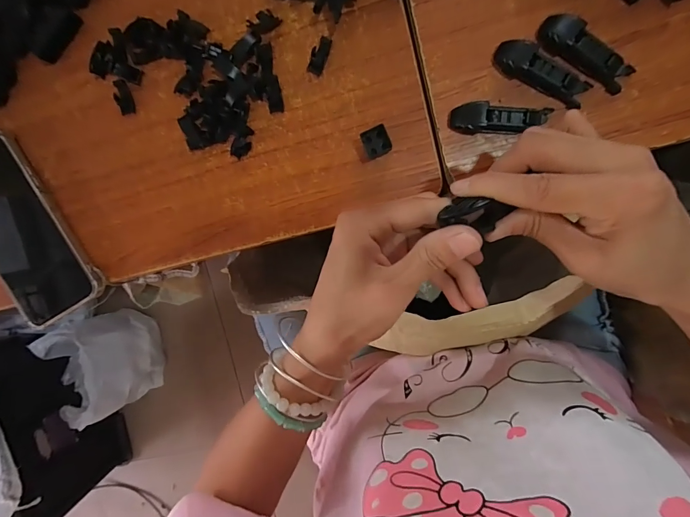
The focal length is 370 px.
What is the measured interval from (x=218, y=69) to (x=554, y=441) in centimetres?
34.6

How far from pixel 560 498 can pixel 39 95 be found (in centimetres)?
46.2

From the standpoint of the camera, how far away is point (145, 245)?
317mm

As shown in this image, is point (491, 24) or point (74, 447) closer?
point (491, 24)

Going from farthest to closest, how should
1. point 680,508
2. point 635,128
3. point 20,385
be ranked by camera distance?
point 20,385 > point 635,128 > point 680,508

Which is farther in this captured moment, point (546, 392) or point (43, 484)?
point (43, 484)

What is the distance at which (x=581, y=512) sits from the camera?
16.1 centimetres

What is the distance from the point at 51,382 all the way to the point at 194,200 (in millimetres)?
816

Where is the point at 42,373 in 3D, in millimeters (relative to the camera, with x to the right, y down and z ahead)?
(-669, 255, 808)

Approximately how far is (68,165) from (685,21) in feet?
1.64

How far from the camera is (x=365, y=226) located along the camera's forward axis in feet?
0.62

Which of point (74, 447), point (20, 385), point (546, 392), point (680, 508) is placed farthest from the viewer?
point (74, 447)

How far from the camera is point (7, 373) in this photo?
2.405ft

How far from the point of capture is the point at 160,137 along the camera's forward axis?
0.31 metres

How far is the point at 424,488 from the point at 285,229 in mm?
208

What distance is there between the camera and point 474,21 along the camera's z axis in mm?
277

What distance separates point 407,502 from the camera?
0.581ft

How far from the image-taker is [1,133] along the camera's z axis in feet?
1.01

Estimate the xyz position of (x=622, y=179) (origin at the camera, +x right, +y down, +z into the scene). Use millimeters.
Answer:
(119, -34, 157)

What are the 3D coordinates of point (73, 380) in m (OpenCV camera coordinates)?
(-0.641, 0.288, 0.861)

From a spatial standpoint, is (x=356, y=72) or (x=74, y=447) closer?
(x=356, y=72)

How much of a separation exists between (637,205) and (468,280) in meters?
0.08

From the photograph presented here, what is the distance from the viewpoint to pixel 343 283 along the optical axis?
194 mm
